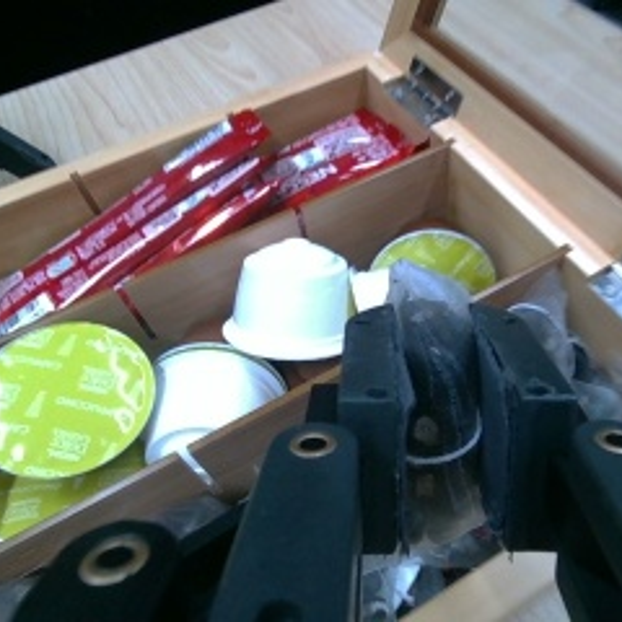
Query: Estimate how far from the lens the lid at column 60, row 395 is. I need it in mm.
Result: 174 millimetres
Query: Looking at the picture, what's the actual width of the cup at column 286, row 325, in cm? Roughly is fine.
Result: 4 centimetres
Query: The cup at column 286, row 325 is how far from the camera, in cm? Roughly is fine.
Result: 19 centimetres
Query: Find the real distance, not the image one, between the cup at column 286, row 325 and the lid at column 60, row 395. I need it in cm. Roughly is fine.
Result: 7 centimetres
